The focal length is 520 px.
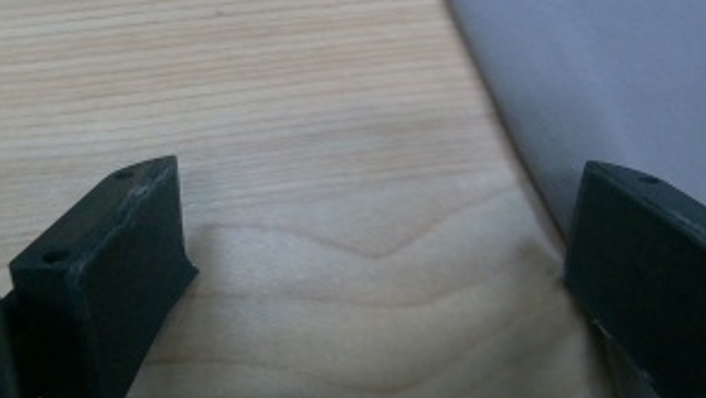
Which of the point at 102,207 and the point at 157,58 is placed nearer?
the point at 102,207

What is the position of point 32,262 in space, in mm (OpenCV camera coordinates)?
(-38, 7, 59)

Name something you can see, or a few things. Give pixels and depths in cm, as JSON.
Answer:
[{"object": "grey fabric", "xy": [659, 32], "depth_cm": 13.3}]

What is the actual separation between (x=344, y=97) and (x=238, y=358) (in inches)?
2.43

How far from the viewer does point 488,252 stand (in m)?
0.107

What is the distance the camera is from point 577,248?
8.9 cm

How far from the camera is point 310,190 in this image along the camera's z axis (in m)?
0.111

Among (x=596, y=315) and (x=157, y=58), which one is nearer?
(x=596, y=315)

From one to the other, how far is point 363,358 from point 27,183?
0.080 m

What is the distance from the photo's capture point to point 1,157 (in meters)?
0.112

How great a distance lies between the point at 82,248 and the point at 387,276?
0.058 metres

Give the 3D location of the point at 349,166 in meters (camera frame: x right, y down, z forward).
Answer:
(-0.001, -0.007, 0.114)

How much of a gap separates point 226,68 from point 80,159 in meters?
0.039

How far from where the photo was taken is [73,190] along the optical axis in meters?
0.109

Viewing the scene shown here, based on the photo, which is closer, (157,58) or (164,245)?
(164,245)

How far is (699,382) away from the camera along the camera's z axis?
67 millimetres

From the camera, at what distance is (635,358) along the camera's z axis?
7.8cm

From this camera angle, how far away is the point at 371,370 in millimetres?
96
